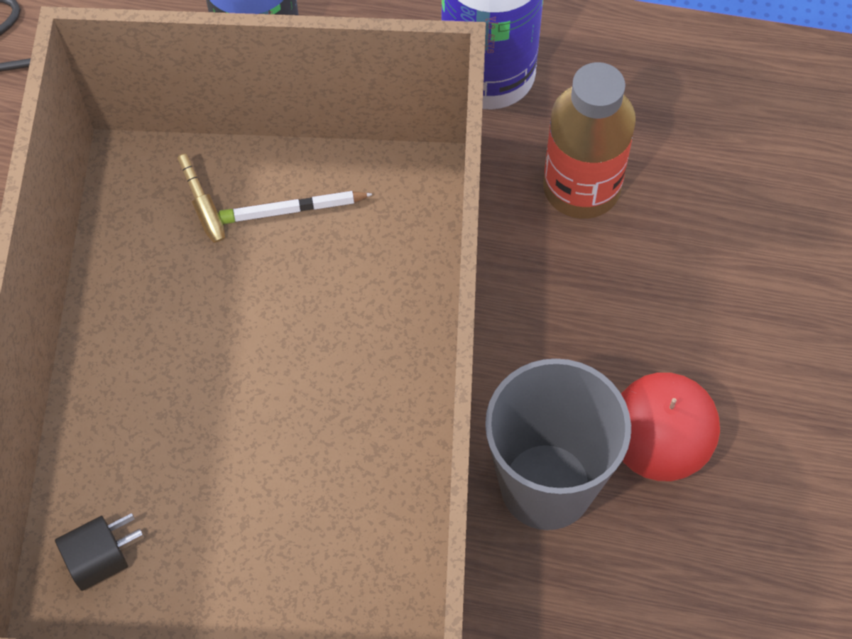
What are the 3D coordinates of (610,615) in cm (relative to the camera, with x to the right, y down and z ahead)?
(10.3, 16.6, 85.0)

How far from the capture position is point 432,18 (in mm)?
1032

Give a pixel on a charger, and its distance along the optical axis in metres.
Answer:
(96, 550), 0.838 metres

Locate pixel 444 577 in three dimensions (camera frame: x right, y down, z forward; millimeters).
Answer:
(11, 146, 858)

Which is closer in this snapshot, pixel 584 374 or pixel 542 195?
pixel 584 374

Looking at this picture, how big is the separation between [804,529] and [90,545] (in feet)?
1.32

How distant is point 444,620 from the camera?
847 mm

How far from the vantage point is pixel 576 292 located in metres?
0.94

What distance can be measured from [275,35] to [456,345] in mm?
213

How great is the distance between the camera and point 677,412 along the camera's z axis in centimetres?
84.2

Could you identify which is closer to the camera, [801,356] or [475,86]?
[475,86]

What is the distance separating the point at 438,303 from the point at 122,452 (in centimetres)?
21.0

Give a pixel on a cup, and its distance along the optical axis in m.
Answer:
[555,439], 0.884 m

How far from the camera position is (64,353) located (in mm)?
920

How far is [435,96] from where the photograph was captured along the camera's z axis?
93.9cm

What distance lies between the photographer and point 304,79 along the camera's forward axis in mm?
928

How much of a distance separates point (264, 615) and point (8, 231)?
25.4 centimetres

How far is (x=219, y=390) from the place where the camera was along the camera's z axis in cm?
90.9

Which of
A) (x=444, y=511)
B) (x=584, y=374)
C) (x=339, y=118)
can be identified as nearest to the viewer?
(x=584, y=374)
